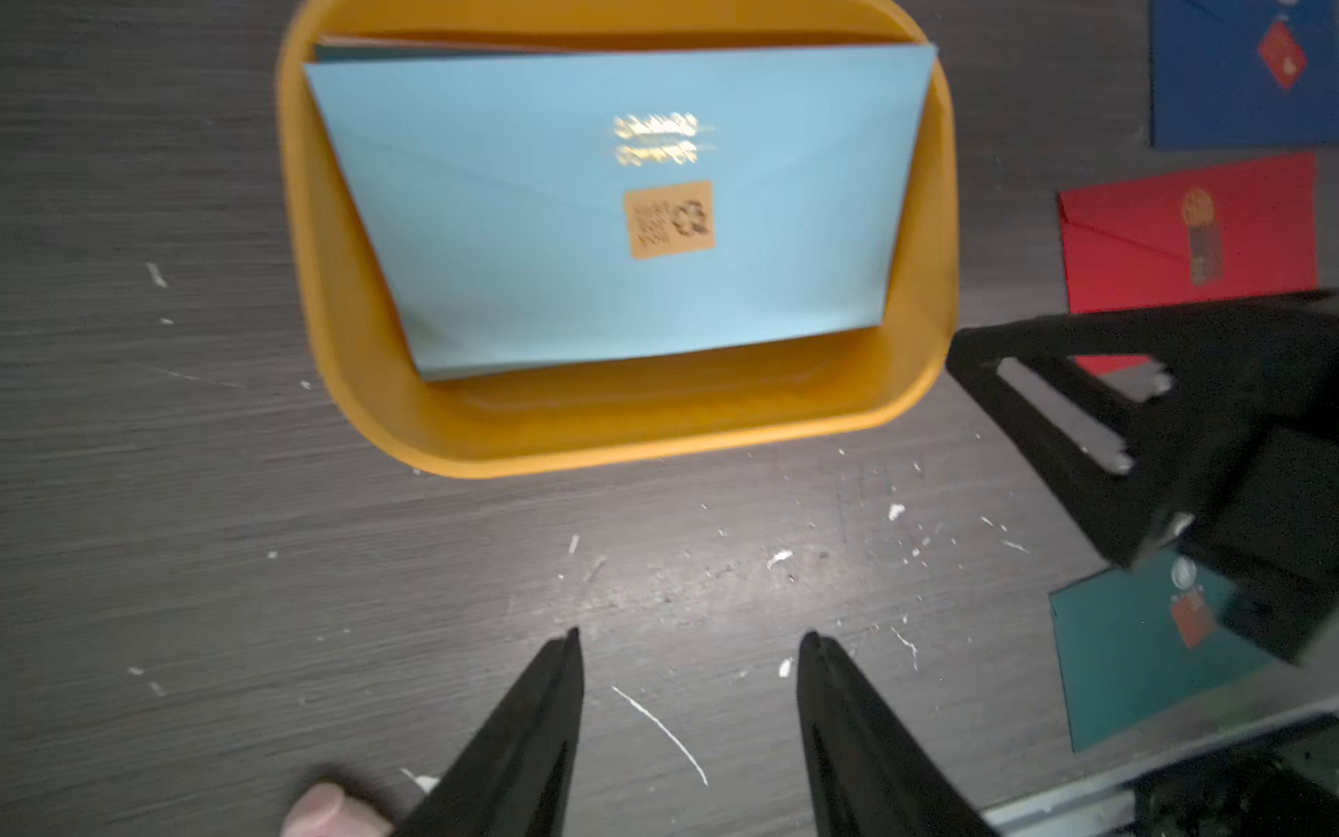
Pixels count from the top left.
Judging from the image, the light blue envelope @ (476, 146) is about 0.20m long.
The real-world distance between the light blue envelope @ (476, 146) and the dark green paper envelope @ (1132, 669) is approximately 0.48m.
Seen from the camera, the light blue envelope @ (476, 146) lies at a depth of 0.16m.
